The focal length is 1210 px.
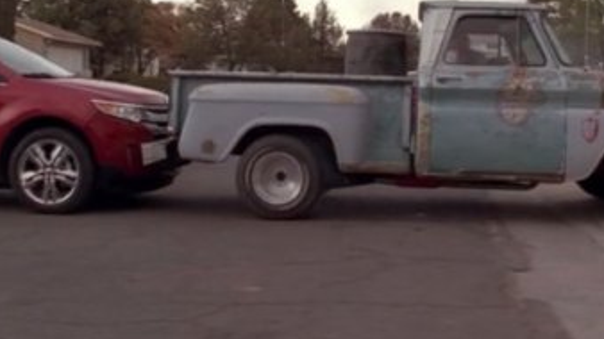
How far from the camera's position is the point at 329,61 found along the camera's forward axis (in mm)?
14841

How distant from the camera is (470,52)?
10.7 meters

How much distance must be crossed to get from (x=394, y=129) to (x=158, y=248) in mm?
2551

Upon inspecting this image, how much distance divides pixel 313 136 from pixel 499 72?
1.76 m

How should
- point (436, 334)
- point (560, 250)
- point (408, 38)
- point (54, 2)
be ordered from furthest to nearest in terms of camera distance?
point (54, 2) > point (408, 38) > point (560, 250) > point (436, 334)

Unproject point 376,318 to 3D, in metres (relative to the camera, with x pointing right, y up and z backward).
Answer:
(0.44, -0.89, -7.27)

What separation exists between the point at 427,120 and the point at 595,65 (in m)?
3.23

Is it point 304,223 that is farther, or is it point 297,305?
point 304,223

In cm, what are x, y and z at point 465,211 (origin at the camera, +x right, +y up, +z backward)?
(162, -41, -1203)

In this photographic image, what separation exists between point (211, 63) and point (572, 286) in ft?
97.9

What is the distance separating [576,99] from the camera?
10614 mm

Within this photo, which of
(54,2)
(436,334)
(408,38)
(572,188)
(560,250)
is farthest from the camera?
(54,2)

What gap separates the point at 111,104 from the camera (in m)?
10.9

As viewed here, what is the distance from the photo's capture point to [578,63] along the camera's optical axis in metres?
11.3

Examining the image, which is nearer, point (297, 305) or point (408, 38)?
point (297, 305)

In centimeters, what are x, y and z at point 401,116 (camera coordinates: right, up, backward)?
(88, 47, -1079)

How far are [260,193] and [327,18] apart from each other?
38.7 metres

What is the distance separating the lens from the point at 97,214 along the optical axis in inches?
441

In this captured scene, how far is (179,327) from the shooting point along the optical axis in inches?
277

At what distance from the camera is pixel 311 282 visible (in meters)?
8.30

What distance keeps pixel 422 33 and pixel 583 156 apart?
1804 millimetres

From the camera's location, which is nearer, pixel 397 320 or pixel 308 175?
pixel 397 320

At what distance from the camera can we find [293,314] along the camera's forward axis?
734cm
